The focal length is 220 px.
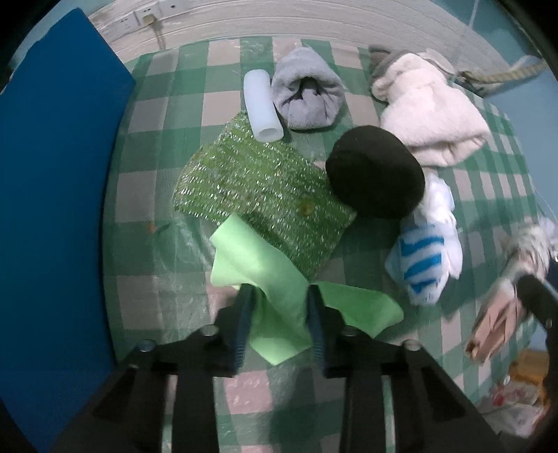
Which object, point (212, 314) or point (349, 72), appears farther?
point (349, 72)

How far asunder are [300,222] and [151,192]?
98 mm

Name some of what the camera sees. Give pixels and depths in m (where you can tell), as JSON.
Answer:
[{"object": "glittery green scrubber cloth", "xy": [258, 188], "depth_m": 0.124}, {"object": "rolled grey sock", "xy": [307, 93], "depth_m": 0.121}, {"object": "black round cushion", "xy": [377, 171], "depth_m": 0.107}, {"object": "blue board", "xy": [52, 209]}, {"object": "cream towel", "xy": [428, 118], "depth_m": 0.101}, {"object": "white foam tube", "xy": [262, 105], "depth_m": 0.124}]

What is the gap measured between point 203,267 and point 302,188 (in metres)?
0.076

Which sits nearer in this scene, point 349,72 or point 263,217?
point 263,217

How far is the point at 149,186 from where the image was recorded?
12.0 centimetres

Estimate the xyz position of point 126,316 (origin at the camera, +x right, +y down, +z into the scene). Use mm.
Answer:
(-96, 52, 104)

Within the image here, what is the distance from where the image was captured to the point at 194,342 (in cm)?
7.0

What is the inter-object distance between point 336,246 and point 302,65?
4.79 inches

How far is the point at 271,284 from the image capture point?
103 millimetres

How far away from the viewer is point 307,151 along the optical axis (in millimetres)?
143

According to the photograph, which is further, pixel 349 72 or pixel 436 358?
pixel 349 72

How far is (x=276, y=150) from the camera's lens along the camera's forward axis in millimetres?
131

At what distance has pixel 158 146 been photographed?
0.410 ft

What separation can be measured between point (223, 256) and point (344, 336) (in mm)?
69

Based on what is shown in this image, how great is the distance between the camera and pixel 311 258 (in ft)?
0.413

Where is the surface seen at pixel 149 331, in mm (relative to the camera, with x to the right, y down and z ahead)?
(-80, 61, 107)

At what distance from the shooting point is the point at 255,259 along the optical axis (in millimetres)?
101
